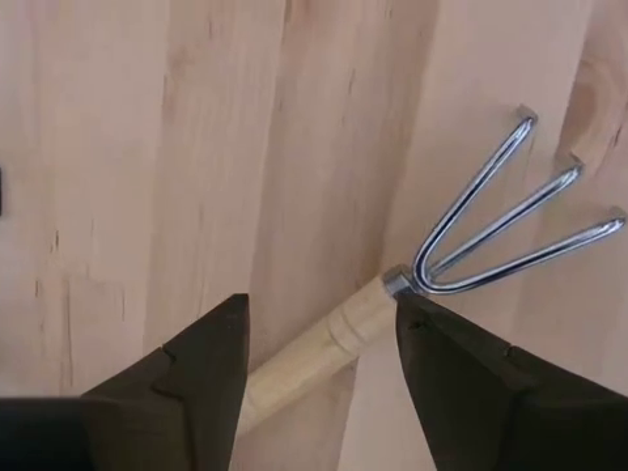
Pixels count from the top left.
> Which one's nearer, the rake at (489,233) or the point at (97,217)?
The rake at (489,233).
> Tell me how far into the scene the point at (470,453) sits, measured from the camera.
Roughly 7.4 cm.
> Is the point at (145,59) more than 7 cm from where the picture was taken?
Yes.
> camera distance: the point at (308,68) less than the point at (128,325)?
Yes.
